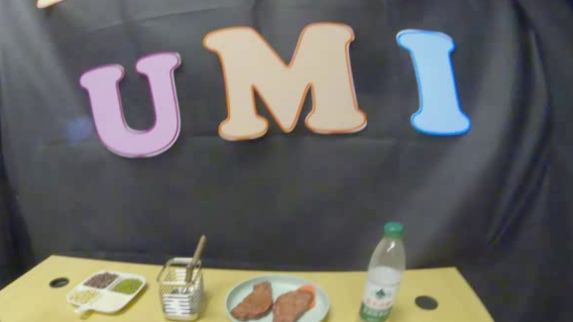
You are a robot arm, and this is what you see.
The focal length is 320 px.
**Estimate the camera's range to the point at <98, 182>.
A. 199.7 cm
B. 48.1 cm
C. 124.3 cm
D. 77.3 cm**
D

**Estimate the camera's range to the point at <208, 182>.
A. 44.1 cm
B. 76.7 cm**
B

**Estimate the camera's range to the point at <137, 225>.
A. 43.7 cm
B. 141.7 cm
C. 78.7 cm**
C

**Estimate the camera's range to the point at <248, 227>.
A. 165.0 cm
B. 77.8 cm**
B

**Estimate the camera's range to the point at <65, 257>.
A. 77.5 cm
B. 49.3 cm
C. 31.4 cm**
A

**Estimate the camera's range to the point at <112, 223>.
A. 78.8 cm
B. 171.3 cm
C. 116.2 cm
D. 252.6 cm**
A

